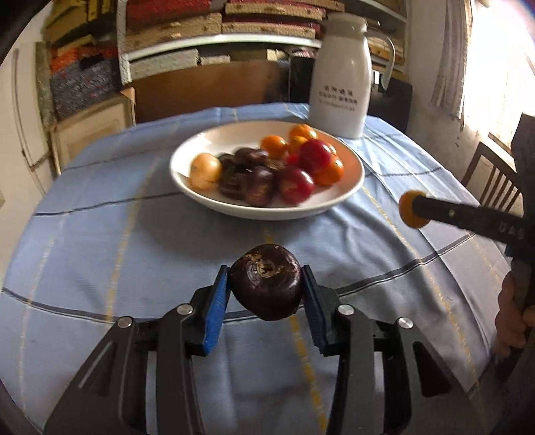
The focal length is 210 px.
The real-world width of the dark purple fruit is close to 4 centimeters.
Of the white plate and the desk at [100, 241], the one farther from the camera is the white plate.
